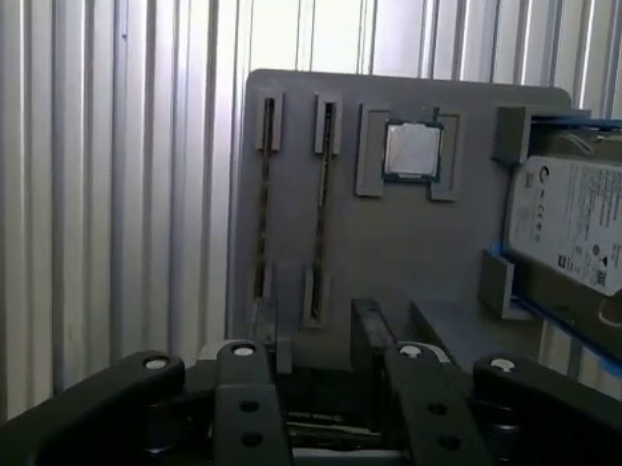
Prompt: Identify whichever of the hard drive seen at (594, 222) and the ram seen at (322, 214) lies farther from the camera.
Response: the ram

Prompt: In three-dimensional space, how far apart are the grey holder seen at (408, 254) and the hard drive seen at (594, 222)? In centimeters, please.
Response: approx. 11.8 cm

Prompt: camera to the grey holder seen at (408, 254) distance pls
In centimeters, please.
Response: approx. 34.0 cm

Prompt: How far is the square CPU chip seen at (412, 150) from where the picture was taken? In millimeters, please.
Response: approx. 320 mm

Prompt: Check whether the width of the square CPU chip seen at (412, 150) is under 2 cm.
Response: no

